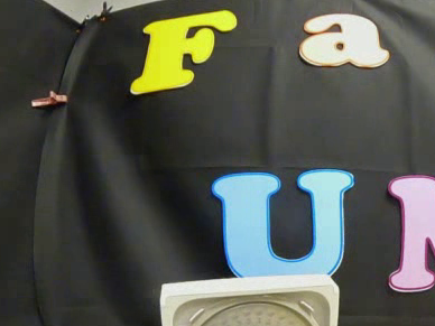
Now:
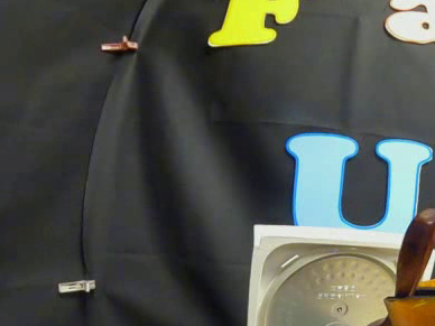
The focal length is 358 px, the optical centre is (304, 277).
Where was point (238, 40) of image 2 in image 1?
[158, 86]
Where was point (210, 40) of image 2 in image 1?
[132, 88]
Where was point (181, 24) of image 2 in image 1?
[106, 71]
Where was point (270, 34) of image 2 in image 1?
[188, 75]
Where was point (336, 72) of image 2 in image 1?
[253, 108]
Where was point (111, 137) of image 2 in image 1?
[51, 193]
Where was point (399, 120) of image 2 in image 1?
[319, 149]
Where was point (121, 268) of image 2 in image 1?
[76, 320]
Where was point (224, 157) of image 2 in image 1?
[155, 204]
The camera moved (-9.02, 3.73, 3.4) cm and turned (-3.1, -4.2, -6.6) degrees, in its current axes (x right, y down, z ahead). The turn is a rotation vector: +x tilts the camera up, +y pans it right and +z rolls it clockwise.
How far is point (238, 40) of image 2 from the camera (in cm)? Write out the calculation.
In image 1: (158, 86)
Lens distortion: too large to triangulate
Estimated depth ~ 73.1 cm
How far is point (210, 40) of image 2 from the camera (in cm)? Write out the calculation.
In image 1: (132, 88)
Lens distortion: too large to triangulate
Estimated depth ~ 73.5 cm
